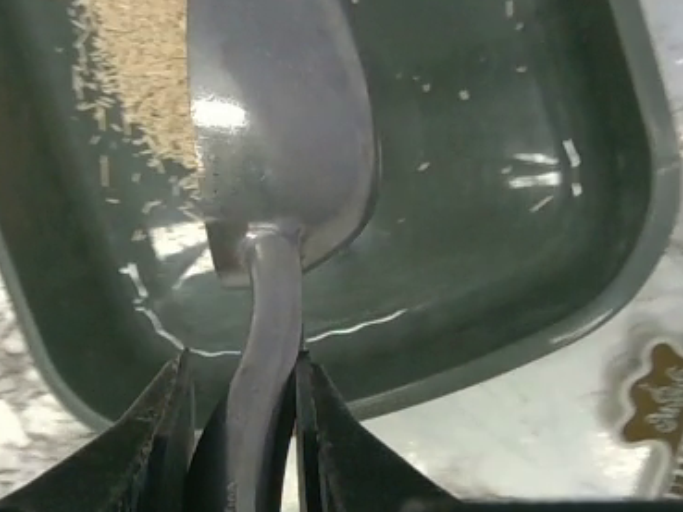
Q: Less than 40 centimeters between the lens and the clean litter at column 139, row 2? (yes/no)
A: Yes
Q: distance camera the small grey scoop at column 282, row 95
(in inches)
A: 5.9 inches
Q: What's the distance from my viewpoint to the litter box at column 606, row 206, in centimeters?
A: 28.5 centimeters
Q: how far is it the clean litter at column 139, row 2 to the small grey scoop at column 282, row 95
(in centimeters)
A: 21.3 centimeters
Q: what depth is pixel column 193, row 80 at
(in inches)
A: 5.7 inches
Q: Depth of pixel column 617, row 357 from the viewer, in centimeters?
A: 30.2 centimeters
